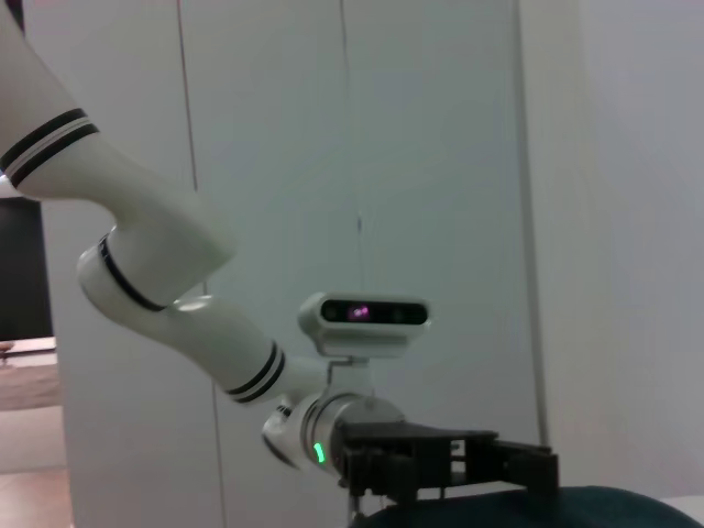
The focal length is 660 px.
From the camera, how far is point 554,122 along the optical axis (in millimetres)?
1260

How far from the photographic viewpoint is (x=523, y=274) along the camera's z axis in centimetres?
146.6

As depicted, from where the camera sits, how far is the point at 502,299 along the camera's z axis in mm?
1471

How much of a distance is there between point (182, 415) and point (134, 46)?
0.845 m

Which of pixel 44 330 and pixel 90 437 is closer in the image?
pixel 90 437

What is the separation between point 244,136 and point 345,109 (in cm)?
23.4

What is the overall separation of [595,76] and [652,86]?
169mm

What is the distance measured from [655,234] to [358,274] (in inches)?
28.36

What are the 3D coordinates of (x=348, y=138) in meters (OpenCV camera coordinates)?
(-0.025, -0.286, 1.478)

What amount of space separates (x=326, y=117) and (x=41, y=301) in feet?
17.777

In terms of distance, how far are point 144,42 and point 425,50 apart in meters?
0.622

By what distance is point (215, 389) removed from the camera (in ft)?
5.096

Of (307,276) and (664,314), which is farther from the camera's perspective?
(307,276)

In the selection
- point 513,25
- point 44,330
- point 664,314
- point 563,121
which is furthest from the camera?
point 44,330

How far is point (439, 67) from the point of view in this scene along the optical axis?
1.460 m

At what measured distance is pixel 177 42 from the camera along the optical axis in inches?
58.66

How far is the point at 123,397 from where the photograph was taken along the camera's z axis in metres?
1.573

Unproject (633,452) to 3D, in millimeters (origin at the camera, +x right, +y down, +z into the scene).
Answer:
(413, 281, 1016)

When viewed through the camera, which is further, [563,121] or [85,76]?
[85,76]

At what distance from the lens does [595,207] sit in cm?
110.0

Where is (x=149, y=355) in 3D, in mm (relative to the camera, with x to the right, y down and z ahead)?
(-491, 208, 1562)

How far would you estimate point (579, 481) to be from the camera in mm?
1269

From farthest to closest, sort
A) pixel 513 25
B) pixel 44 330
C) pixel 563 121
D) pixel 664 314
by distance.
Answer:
pixel 44 330
pixel 513 25
pixel 563 121
pixel 664 314
